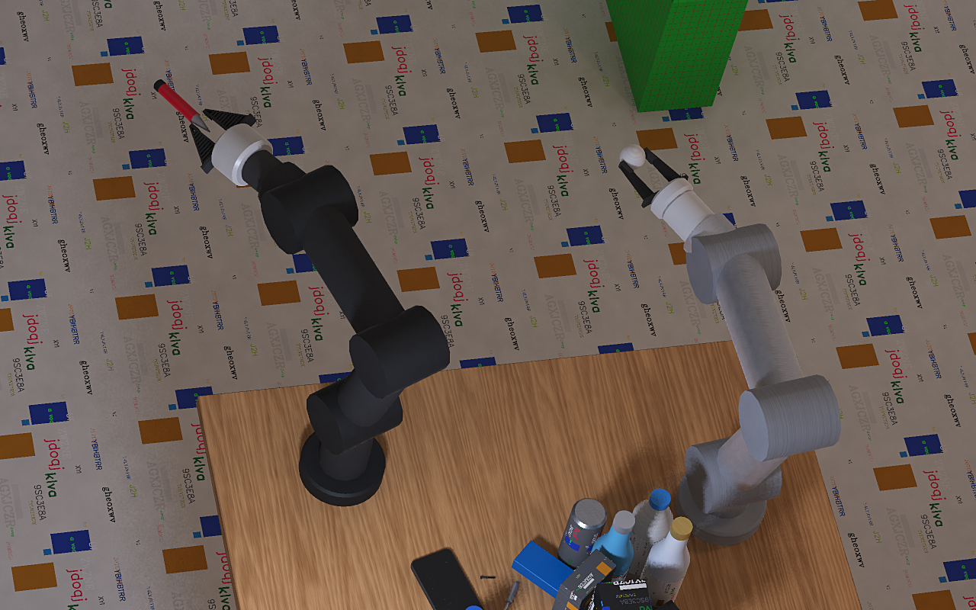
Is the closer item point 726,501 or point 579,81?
point 726,501

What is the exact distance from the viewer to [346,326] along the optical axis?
6579mm

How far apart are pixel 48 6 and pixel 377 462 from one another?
188.1 cm

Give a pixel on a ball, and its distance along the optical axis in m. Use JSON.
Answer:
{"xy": [633, 155], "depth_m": 5.445}

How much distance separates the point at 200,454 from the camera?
638.5 cm

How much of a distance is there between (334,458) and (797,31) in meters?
2.190

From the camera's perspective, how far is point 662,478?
5.422 meters

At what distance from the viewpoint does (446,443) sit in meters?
5.398

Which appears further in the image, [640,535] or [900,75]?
[900,75]

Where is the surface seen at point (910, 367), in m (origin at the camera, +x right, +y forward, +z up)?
(0.794, 6.718, -0.118)

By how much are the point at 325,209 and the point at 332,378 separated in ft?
4.770

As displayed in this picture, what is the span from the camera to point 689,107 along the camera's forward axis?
22.867 feet

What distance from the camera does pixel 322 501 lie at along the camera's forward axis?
17.403 ft

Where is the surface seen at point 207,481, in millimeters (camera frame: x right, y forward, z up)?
(-500, 6356, -314)

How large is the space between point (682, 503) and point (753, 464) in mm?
233

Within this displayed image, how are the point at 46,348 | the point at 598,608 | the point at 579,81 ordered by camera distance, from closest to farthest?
the point at 598,608 < the point at 46,348 < the point at 579,81

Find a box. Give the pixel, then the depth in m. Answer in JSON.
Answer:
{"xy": [541, 568], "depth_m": 5.277}

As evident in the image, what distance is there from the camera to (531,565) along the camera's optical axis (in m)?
5.277

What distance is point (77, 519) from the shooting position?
6275mm
